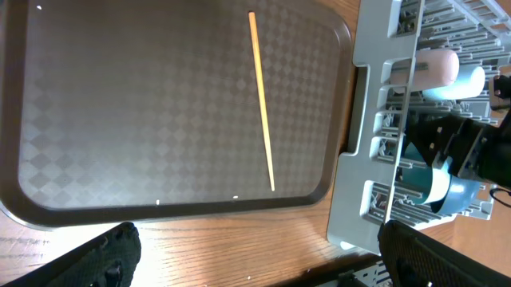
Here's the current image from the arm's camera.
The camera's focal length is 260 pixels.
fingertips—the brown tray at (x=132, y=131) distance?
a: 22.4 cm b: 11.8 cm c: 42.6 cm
a
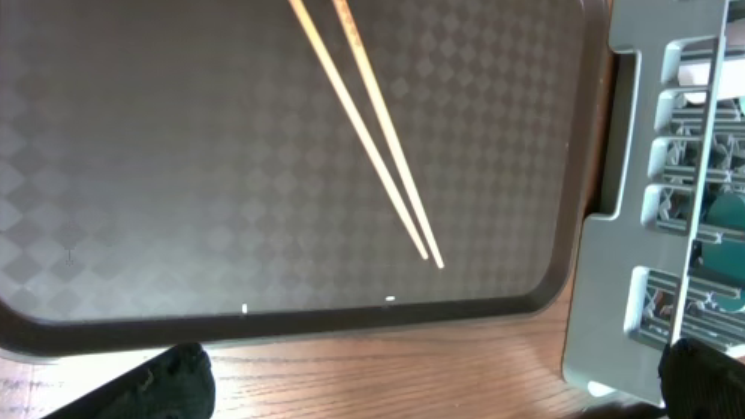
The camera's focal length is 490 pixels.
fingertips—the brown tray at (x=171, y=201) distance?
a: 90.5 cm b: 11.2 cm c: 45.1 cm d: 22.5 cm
d
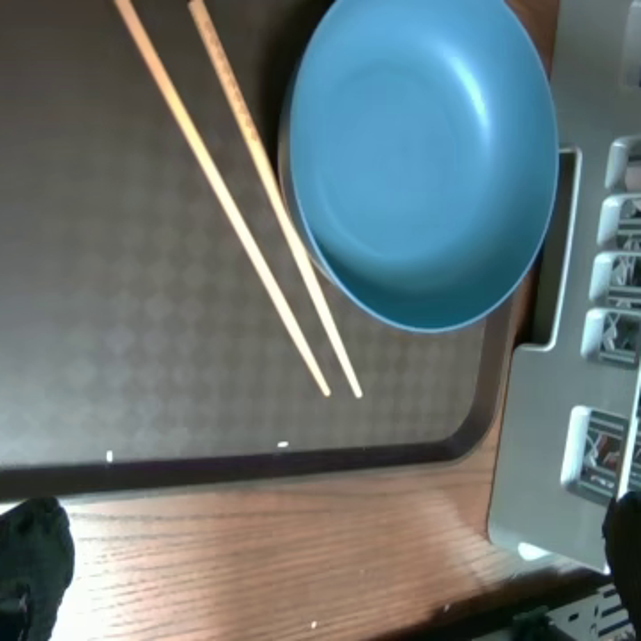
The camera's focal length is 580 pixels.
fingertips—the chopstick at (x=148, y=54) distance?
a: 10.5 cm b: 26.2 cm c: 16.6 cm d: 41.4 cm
b
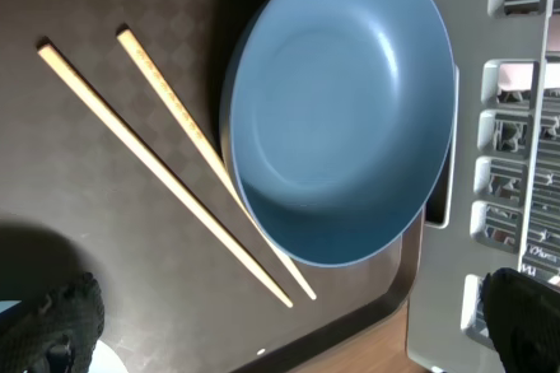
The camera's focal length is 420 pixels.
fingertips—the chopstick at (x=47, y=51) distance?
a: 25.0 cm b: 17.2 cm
b
